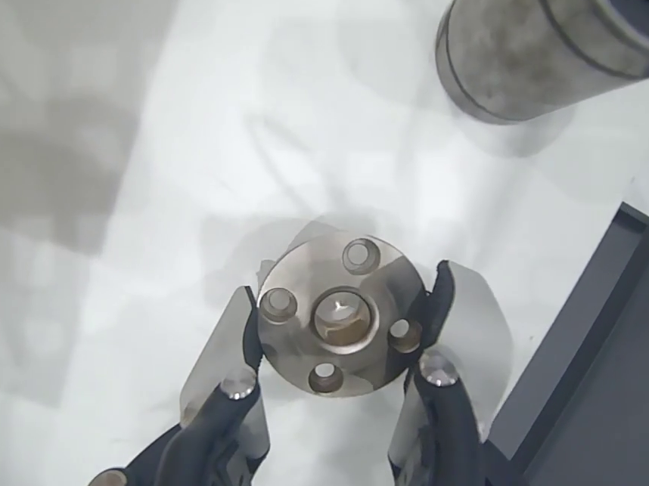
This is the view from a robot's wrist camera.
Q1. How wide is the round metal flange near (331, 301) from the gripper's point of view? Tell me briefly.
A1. Maybe 4.4cm.

